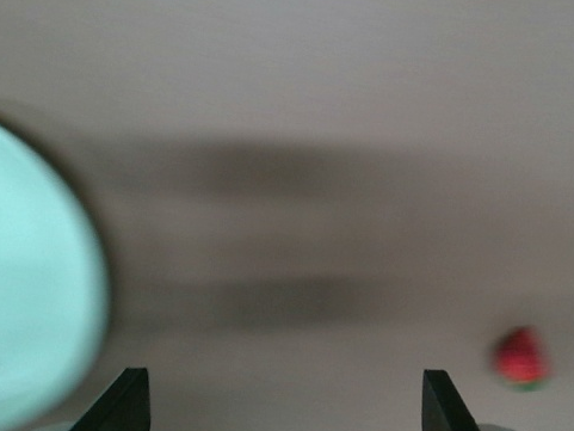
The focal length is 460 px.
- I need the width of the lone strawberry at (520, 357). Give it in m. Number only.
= 0.035
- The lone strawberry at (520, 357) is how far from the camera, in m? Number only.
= 0.299
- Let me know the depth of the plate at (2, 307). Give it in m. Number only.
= 0.264
